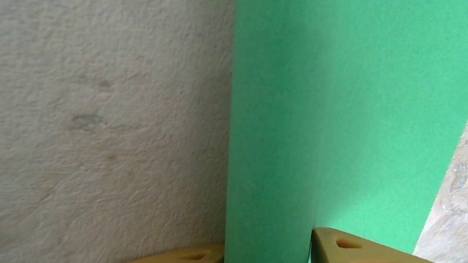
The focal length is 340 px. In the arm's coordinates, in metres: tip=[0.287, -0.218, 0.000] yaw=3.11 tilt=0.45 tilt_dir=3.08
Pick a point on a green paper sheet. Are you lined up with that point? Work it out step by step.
Green paper sheet: pixel (372, 18)
Going straight down, the gripper lands at: (264, 243)
Error right in the picture ~ 0.022 m
Error up in the picture ~ 0.060 m
Picture right, in the arm's axes = (cos(yaw), sin(yaw)) = (cos(3.11), sin(3.11)) = (-1.000, 0.032)
Picture up, in the arm's axes = (-sin(yaw), cos(yaw)) = (-0.032, -1.000)
Move = error right * picture right + error up * picture up = 0.022 * (-1.000, 0.032) + 0.060 * (-0.032, -1.000) = (-0.024, -0.059) m
New position = tip + move = (0.287, -0.218) + (-0.024, -0.059) = (0.263, -0.277) m
Distance to move = sqrt((-0.024)**2 + (-0.059)**2) = 0.064 m
Lined up (within 0.02 m)? 0.064 >= 0.02, so no
